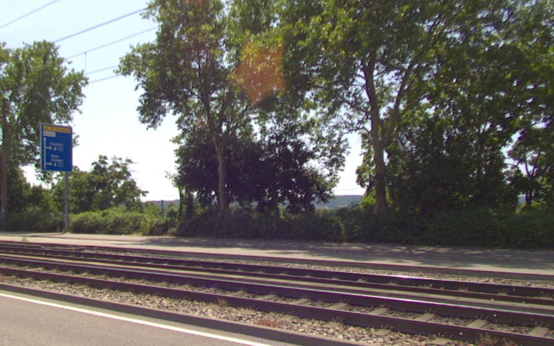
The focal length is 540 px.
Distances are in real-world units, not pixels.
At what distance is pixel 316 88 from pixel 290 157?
5.19m

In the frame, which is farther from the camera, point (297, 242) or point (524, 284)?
point (297, 242)

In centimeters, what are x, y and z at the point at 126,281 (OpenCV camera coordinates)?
(-325, 228, 1115)

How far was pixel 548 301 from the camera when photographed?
28.1 ft

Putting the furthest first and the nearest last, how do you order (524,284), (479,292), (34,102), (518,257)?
(34,102)
(518,257)
(524,284)
(479,292)

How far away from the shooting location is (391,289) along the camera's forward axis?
32.5 ft

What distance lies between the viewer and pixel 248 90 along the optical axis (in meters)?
25.5

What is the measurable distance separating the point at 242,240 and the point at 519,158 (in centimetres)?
2070

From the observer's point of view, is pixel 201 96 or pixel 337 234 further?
pixel 201 96

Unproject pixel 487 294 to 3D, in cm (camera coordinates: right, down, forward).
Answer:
(382, 218, 1044)

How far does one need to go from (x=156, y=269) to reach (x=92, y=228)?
81.6ft

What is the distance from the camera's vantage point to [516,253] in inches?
803

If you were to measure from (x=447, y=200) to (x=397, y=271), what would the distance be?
1348cm

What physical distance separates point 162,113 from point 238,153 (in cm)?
503

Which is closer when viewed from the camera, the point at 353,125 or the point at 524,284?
the point at 524,284

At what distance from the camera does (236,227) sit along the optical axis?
29.8m

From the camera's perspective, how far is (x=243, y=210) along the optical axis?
1375 inches

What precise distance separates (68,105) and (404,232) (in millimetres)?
34104

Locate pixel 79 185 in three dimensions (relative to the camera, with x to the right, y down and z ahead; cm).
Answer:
(-1792, 102, 4666)

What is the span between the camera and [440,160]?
1003 inches

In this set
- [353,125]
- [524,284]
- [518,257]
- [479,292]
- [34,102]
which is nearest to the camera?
[479,292]

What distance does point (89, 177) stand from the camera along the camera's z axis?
47.1 meters

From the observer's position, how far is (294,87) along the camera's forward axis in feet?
76.4
